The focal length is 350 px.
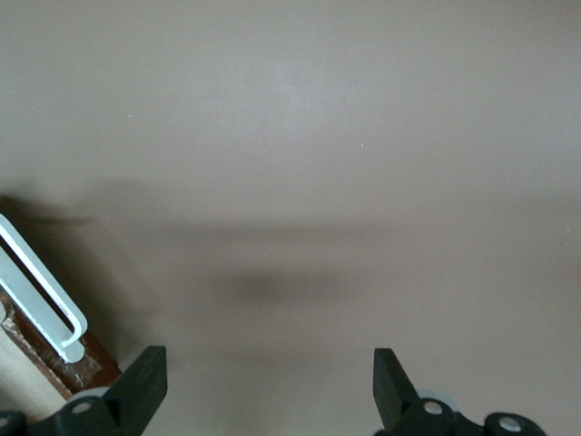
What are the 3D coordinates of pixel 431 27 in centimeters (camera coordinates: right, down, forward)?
(19.2, -27.1, 48.5)

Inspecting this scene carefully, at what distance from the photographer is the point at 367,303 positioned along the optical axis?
0.58 meters

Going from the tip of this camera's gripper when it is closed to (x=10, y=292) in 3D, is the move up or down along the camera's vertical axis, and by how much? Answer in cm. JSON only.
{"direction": "down", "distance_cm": 2.5}

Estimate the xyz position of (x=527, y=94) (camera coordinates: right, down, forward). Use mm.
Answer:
(341, -187, 508)

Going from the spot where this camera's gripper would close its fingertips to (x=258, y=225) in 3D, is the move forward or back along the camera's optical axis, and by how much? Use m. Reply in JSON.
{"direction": "forward", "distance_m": 0.386}

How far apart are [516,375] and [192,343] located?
1.859ft

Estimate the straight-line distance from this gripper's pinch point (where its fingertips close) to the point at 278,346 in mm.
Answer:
464

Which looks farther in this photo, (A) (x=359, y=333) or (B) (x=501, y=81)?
(A) (x=359, y=333)

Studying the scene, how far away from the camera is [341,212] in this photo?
0.55 m

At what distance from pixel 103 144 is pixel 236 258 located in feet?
0.85

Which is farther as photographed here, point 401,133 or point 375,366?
point 401,133

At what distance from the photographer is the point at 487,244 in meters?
0.56

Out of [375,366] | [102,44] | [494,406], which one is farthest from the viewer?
[494,406]

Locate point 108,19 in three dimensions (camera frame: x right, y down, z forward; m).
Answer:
(-0.251, -0.277, 0.476)

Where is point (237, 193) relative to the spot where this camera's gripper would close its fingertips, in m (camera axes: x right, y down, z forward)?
(-0.073, -0.098, 0.373)

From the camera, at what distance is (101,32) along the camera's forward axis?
0.48 meters

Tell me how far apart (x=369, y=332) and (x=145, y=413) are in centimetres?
51.3

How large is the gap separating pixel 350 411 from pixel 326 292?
23.6 centimetres

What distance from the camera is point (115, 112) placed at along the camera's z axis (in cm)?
50.4

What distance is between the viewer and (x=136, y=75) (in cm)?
49.4

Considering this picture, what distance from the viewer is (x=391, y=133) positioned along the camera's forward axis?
0.52m

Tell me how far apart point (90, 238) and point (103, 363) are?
0.20 meters

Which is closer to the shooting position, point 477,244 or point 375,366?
point 375,366

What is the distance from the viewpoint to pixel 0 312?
386 millimetres

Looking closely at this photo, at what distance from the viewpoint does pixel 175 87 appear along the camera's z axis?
49.8cm

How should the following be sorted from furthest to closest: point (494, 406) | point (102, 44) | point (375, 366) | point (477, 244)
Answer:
point (494, 406) > point (477, 244) > point (102, 44) > point (375, 366)

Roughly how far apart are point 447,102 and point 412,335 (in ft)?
1.24
